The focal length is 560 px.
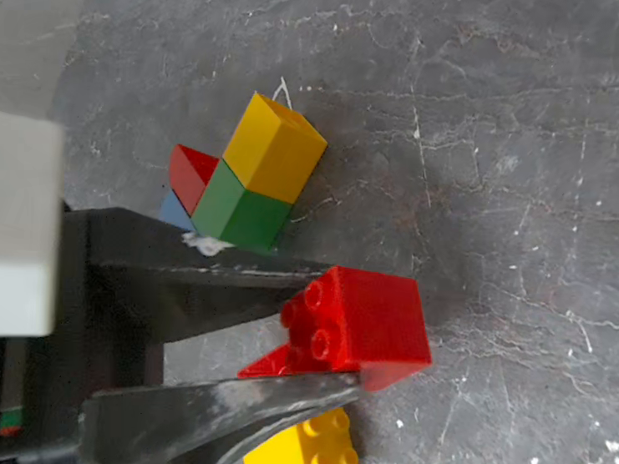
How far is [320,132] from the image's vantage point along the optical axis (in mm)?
320

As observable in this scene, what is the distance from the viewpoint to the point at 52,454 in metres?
0.165

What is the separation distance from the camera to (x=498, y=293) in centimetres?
21.7

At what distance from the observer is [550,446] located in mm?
188

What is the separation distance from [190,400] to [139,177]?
1.036ft

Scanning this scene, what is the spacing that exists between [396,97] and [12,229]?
201 millimetres

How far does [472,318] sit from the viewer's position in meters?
0.224

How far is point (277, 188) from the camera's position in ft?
1.027

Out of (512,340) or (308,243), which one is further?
(308,243)

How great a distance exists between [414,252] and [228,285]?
93 millimetres

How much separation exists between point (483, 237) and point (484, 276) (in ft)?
0.052

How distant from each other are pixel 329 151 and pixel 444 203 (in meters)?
0.085

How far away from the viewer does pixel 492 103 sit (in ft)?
0.775

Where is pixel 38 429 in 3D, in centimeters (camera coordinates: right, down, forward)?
(-6.8, 4.9, 16.8)

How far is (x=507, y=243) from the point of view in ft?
0.714

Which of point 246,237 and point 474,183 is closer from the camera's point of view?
point 474,183

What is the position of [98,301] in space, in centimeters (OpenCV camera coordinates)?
(-6.0, 2.1, 19.1)

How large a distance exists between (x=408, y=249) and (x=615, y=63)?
11.4 cm

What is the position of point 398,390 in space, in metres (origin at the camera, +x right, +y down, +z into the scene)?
(0.041, 0.066, 0.247)

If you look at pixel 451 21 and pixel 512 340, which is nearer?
pixel 512 340

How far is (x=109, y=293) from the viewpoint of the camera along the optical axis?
195mm

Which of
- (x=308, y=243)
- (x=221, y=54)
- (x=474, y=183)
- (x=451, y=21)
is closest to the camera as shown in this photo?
(x=474, y=183)

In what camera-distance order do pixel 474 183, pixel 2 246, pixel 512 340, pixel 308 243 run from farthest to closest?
pixel 308 243 > pixel 474 183 > pixel 512 340 > pixel 2 246
